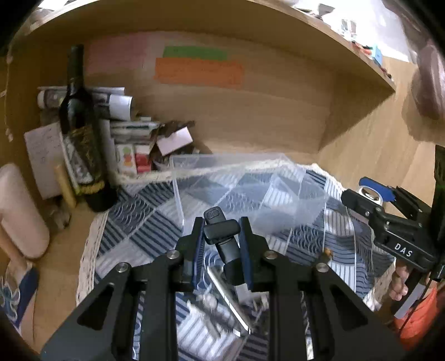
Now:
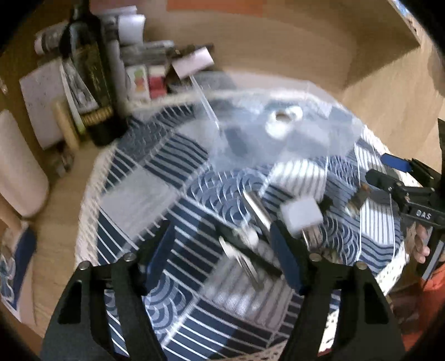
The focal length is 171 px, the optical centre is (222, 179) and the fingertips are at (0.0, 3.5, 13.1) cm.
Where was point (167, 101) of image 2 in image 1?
[151, 177]
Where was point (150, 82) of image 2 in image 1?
[137, 159]
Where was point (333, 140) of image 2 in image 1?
[300, 208]
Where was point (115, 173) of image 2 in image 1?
[106, 240]
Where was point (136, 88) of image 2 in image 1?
[125, 162]
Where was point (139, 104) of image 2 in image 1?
[127, 178]
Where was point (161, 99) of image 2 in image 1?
[146, 175]
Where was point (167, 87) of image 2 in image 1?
[152, 163]
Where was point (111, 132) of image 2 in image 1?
[103, 201]
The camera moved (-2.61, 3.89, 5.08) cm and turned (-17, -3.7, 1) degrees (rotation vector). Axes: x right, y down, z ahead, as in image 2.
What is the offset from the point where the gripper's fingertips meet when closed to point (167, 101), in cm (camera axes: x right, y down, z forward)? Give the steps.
Same point in image 1: (151, 177)
Lens distortion: too large to triangulate
Depth ≈ 26.4 cm
Right of the camera ≈ -9.4 cm
Down from the camera ≈ -13.5 cm
From the fingertips = (right, down, depth) − fingertips = (-9.4, -13.5, 26.4) − (0.0, 3.5, 13.1) = (-9.4, -17.0, 13.3) cm
Between the fingers? no
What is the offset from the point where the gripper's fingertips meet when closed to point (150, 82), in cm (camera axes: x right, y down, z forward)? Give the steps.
Same point in image 1: (137, 159)
Lens distortion: too large to triangulate
Depth ≈ 23.8 cm
Right of the camera ≈ -12.1 cm
Down from the camera ≈ -16.4 cm
From the fingertips = (right, down, depth) − fingertips = (-12.1, -16.4, 23.8) − (0.0, 3.5, 13.1) = (-12.1, -19.9, 10.7) cm
Between the fingers? no
